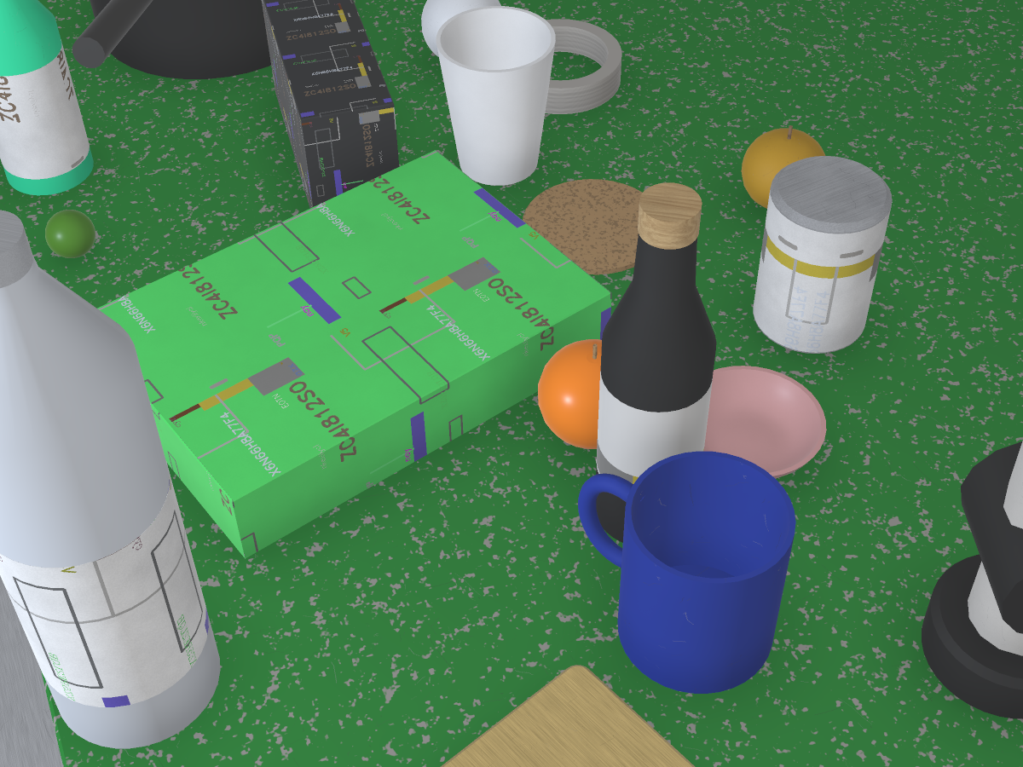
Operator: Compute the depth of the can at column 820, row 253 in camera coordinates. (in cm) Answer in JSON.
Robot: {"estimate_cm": 89.9}
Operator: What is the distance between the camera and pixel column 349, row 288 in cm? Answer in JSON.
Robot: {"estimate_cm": 93.6}
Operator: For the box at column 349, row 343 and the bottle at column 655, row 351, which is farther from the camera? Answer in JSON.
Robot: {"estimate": "box"}
